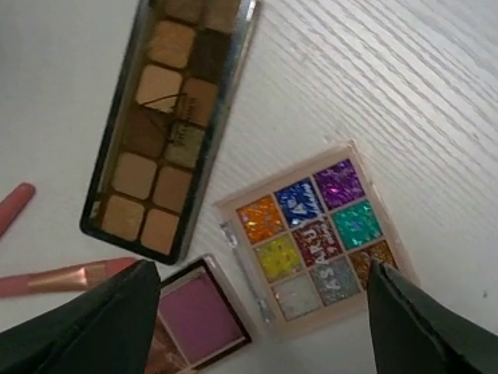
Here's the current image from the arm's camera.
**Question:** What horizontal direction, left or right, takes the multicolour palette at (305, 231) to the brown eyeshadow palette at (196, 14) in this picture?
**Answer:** Left.

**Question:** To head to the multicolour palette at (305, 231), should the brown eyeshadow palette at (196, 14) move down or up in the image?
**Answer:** Down.

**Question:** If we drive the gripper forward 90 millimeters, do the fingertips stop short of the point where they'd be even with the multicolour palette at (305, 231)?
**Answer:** No.

